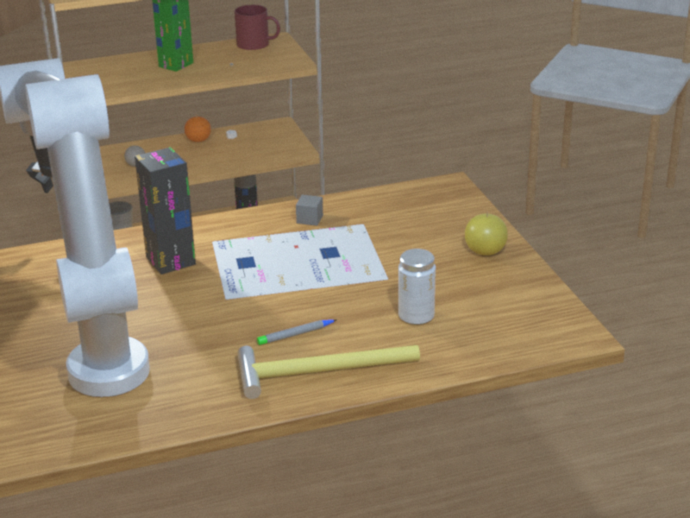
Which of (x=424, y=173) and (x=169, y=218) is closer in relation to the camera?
(x=169, y=218)

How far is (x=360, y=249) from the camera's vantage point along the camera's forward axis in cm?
239.9

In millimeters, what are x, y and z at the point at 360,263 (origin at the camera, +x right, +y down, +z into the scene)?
(28, 9, 2353)

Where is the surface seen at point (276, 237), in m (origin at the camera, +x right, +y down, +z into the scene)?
(-0.132, -0.041, 2.441)

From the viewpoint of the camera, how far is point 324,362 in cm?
204.8

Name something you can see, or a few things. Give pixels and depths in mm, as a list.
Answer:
- box (166, 210): 2273 mm

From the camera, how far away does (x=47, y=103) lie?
188.2 cm

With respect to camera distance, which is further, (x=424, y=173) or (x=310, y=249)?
(x=424, y=173)

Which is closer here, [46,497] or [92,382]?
[92,382]

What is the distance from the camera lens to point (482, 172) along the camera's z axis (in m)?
4.507

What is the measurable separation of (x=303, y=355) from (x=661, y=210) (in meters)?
2.442

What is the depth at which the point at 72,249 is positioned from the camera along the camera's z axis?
194.0 centimetres

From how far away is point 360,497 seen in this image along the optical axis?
9.989 ft

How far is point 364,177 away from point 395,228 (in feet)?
6.676

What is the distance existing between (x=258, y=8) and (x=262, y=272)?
1.315m

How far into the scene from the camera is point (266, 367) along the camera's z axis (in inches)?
80.17

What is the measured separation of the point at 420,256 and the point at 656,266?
1.988 meters

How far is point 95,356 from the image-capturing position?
6.579 ft
